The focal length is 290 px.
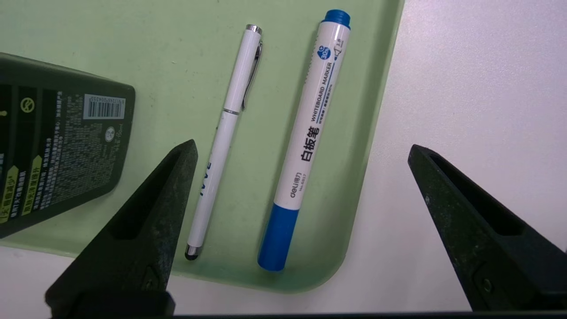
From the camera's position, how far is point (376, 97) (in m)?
0.152

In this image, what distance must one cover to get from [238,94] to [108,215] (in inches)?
4.25

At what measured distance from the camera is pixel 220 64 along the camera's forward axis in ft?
0.519

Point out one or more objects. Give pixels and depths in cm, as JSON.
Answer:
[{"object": "blue cap", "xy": [279, 237], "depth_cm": 15.8}, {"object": "dark pump bottle", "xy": [57, 146], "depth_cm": 11.0}, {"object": "thin white pen", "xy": [231, 119], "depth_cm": 15.5}]

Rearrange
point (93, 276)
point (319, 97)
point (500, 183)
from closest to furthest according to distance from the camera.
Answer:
point (93, 276)
point (319, 97)
point (500, 183)

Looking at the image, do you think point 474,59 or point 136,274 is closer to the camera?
point 136,274

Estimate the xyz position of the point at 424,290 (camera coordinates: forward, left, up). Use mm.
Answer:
(180, -90, -82)

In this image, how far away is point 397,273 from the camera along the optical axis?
0.178 m

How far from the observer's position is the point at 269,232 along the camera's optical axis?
160 mm

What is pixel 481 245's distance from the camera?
7.9 centimetres

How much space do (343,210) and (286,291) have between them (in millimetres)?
58

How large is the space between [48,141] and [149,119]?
0.061 m

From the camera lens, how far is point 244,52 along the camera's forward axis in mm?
152

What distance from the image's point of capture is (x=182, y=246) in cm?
17.3

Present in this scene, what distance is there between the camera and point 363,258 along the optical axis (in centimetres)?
17.7

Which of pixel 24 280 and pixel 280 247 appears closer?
pixel 280 247

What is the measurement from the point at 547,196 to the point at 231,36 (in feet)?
0.685

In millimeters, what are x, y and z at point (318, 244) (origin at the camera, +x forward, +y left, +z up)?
(174, -22, -51)
